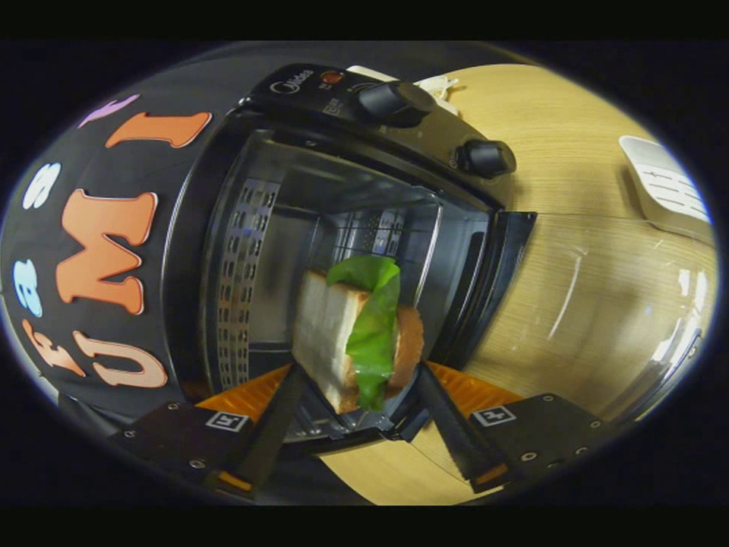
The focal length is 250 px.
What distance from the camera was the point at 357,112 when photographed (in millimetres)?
87

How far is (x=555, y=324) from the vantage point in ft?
0.432

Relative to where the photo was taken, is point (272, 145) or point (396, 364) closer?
point (272, 145)

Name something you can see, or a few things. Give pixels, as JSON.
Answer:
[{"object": "sandwich", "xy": [358, 333]}, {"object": "toaster oven", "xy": [336, 190]}]

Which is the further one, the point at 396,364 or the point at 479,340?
the point at 479,340

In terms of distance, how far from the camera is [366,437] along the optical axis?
0.200 meters

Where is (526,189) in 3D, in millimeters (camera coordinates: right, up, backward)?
(132, 80, -160)

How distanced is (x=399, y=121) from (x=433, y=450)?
0.316 m

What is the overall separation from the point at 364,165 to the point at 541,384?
0.199m

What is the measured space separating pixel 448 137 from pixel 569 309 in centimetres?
14.7

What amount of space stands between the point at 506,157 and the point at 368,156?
0.303 ft

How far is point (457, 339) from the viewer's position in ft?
0.572

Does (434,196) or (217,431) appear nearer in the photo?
(217,431)

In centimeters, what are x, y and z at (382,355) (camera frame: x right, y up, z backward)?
(1.0, -5.0, -12.7)

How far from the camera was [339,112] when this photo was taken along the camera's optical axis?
0.275 ft

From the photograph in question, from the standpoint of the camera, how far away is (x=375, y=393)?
0.436 feet

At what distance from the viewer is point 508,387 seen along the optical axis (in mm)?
151

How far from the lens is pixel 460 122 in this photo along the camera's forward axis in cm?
12.0
